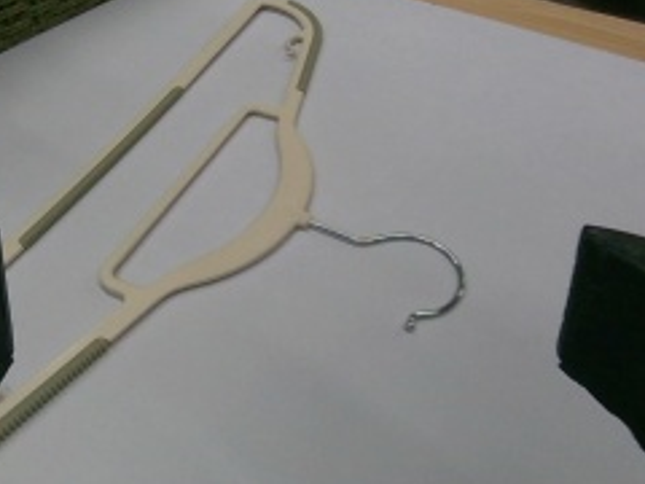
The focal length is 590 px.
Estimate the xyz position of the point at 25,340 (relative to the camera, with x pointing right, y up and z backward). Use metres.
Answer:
(-0.127, -0.043, -0.236)

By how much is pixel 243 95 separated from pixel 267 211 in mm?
108

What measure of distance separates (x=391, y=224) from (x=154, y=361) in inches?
5.11

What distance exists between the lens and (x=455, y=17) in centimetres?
43.5

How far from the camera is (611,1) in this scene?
174.2 cm

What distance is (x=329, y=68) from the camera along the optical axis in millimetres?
385

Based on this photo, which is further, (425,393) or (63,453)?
(425,393)

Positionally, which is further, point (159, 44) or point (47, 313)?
point (159, 44)

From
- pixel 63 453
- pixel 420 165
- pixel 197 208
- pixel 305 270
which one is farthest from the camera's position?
pixel 420 165

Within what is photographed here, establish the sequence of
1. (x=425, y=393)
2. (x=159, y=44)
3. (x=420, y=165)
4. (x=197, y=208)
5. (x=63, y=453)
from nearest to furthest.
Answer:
(x=63, y=453), (x=425, y=393), (x=197, y=208), (x=420, y=165), (x=159, y=44)

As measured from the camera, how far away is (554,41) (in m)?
0.412

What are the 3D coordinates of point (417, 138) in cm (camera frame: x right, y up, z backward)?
(5.2, 5.9, -33.8)

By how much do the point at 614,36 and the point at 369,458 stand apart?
38.8cm

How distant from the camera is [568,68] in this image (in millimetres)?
390

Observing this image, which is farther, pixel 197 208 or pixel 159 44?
pixel 159 44

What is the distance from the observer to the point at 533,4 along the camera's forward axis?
49.2 centimetres

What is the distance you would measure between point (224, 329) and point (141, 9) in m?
0.313

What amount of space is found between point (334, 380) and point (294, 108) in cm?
17.7

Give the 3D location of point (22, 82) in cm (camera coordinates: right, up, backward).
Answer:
(-20.5, 11.0, -36.9)

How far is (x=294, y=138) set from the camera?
12.97 inches

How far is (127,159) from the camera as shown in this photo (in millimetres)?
318

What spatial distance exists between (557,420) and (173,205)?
0.192 m

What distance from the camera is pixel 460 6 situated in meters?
0.490
